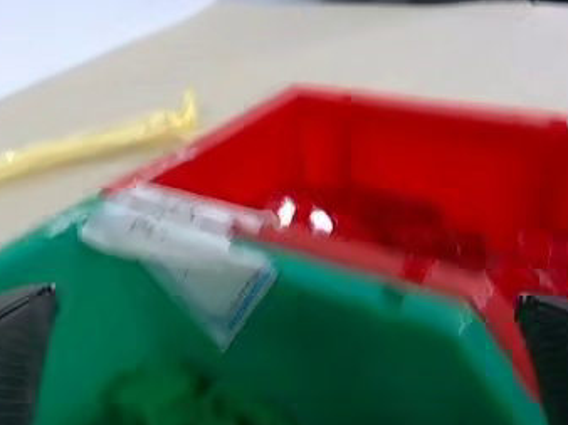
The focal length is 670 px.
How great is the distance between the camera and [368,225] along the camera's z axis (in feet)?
0.985

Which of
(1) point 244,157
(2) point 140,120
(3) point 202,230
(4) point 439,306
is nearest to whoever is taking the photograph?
(4) point 439,306

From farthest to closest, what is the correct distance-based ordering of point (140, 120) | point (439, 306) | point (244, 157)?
point (140, 120), point (244, 157), point (439, 306)

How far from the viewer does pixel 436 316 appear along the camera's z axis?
6.12 inches

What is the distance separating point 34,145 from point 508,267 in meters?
0.387

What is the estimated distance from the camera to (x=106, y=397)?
22.5 centimetres

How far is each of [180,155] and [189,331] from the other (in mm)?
85

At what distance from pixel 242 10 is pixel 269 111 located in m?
0.630

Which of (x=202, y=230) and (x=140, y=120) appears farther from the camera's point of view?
(x=140, y=120)

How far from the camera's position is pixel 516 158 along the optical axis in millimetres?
267

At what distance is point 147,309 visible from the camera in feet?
0.755

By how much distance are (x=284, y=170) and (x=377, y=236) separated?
2.34 inches

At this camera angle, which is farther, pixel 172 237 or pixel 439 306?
pixel 172 237

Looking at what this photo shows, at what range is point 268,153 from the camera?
316mm

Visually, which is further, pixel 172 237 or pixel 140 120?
pixel 140 120

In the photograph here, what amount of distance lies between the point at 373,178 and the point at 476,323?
0.542 feet

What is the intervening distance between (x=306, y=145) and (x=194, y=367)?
138mm

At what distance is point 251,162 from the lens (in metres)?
0.308

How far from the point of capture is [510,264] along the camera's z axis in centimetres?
26.7

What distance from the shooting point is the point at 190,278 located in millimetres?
210

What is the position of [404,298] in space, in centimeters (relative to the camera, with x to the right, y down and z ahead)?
(2.9, 2.1, 16.3)

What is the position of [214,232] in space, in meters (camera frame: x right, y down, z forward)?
(-0.022, 0.006, 0.208)

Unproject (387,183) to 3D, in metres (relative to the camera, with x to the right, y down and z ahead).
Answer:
(0.047, -0.013, 0.310)
